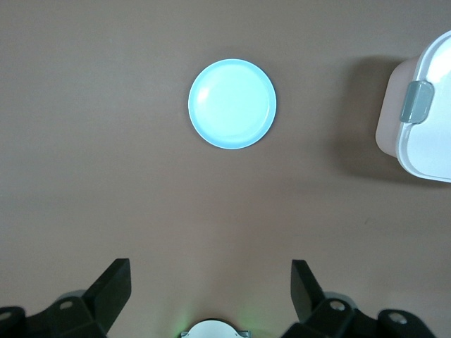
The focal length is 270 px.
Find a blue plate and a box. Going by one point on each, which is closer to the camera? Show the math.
Blue plate: at (232, 103), depth ≈ 58.5 cm
Box: at (426, 120), depth ≈ 43.6 cm
Compare the depths: 43.6 < 58.5
Closer to the camera: box
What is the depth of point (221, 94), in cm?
58.1
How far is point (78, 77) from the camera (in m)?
0.592
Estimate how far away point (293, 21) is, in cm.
55.1
